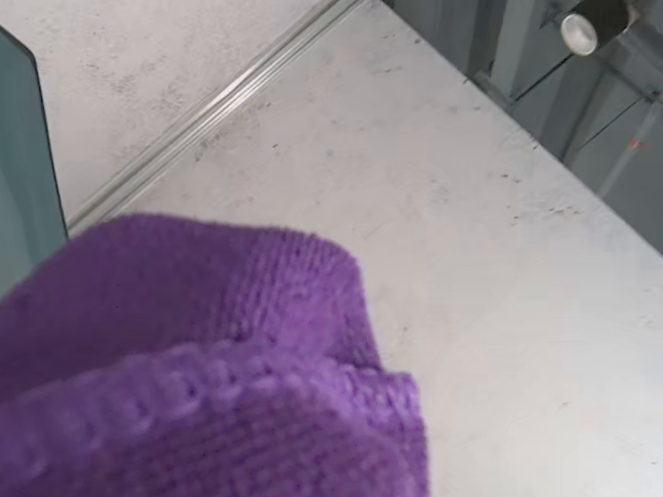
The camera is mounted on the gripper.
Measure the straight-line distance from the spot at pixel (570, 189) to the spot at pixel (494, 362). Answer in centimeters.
23cm
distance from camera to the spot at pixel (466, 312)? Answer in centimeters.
84cm
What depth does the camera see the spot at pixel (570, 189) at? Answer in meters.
0.87m
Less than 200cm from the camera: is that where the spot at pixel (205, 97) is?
Yes
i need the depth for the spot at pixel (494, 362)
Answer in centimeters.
82cm
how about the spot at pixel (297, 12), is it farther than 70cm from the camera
Yes
